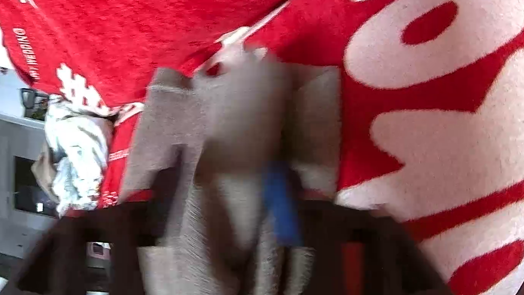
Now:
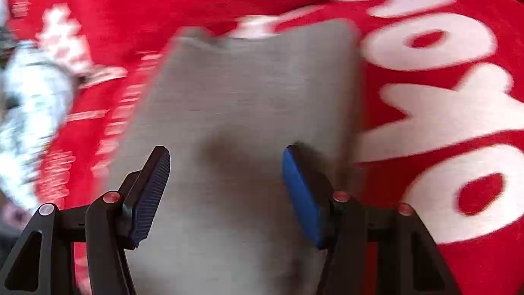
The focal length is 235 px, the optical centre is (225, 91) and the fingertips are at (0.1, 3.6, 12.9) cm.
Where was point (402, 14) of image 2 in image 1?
out of view
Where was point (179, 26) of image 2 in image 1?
[156, 67]
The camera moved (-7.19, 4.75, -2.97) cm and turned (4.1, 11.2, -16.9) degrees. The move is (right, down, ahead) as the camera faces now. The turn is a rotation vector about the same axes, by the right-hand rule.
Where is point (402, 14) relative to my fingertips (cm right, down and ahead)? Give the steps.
Match in image 1: out of view, so can't triangulate
Depth by eye ≈ 17.4 cm
Right of the camera ≈ 17.5 cm
Down from the camera ≈ -7.6 cm
From the fingertips = (right, down, depth) − fingertips = (17.5, -7.6, 17.4) − (0.1, 3.6, 12.9) = (17.4, -11.2, 4.5) cm
Between the fingers? no
